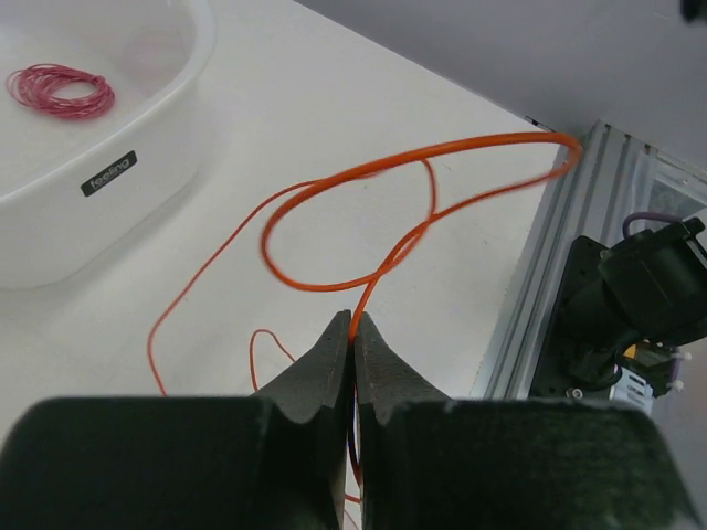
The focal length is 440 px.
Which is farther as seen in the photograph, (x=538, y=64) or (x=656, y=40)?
(x=538, y=64)

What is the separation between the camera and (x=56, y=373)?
329 mm

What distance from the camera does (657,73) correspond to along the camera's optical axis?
51.3 centimetres

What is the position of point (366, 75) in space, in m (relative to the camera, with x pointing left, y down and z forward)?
(-0.012, -0.246, 0.541)

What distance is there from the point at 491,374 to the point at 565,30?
0.427 m

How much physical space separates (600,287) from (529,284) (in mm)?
80

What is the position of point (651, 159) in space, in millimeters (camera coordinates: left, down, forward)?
(-395, -150, 573)

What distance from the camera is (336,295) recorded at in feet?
1.319

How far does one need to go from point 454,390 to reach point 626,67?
0.451 m

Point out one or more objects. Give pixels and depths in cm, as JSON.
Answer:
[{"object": "grey metal rail", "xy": [528, 308], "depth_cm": 43.7}]

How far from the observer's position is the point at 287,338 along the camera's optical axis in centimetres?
37.6

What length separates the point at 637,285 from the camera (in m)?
0.324

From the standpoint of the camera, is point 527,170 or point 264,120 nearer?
point 264,120

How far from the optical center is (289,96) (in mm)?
501

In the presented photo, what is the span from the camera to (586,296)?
39.9 centimetres

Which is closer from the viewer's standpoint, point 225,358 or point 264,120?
point 225,358

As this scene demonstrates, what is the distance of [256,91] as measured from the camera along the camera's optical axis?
1.625 feet

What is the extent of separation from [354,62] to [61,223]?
39.6 cm
